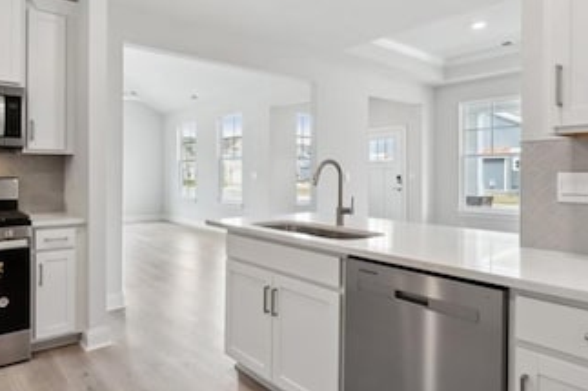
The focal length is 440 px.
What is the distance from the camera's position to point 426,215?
7.93m

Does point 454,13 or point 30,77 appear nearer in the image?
point 30,77

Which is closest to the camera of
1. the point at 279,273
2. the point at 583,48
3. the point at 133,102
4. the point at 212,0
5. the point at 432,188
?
the point at 583,48

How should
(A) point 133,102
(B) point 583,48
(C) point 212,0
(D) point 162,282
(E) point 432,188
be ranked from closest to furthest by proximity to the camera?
(B) point 583,48 < (C) point 212,0 < (D) point 162,282 < (E) point 432,188 < (A) point 133,102

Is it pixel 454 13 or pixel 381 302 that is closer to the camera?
pixel 381 302

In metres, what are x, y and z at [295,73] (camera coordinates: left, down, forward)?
(0.03, -1.54, 5.49)

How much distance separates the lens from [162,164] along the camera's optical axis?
35.0ft

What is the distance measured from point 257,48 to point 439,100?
3.92 metres

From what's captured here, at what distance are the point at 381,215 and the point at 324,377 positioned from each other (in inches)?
252

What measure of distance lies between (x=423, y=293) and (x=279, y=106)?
667 centimetres

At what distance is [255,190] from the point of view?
8434mm

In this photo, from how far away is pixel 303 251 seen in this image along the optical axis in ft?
6.97

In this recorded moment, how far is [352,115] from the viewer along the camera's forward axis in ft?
20.8

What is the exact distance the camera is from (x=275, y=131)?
8055 millimetres

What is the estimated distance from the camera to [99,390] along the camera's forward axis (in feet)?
7.90

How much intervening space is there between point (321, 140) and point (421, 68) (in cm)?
243

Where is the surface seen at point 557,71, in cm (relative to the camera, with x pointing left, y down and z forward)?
(-89, -44, 163)

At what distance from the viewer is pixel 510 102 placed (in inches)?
273

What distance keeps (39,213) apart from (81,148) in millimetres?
648

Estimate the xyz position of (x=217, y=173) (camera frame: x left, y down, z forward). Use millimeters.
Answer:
(1690, -488, 9144)

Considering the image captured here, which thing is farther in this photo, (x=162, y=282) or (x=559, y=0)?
(x=162, y=282)

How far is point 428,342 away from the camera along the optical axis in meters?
1.67

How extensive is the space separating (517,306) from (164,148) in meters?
10.1
